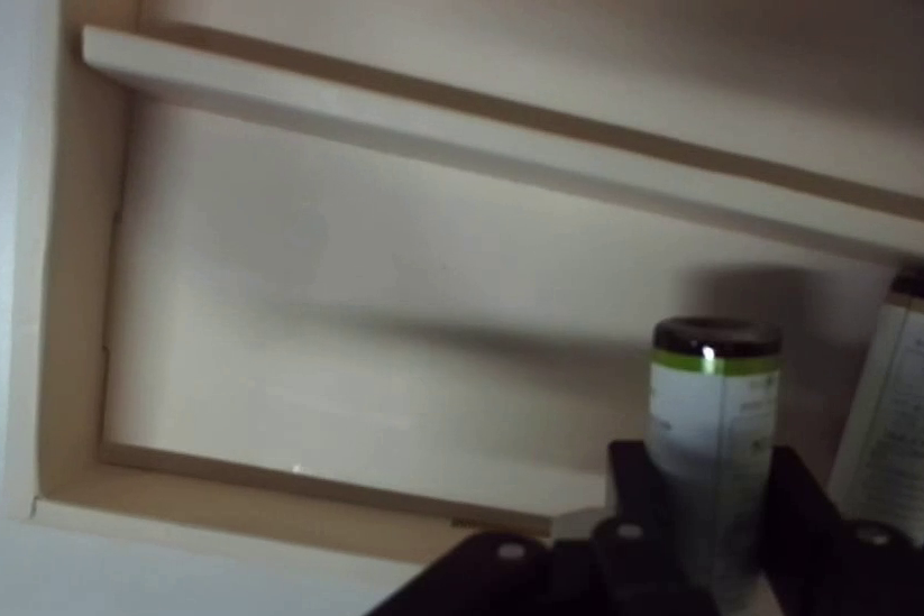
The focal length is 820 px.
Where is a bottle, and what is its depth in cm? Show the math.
Pixel: (713, 410)
Opposite edges: (661, 472), (766, 480)
Apparent size = √((766 − 661)² + (480 − 472)²) = 105 px
Physical size ≈ 2.0 cm
Distance from the camera = focal length × physical size / apparent size = 820 × 2.0 / 105 = 15.6 cm
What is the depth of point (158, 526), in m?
0.18
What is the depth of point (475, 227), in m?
0.18
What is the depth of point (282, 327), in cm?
18.6
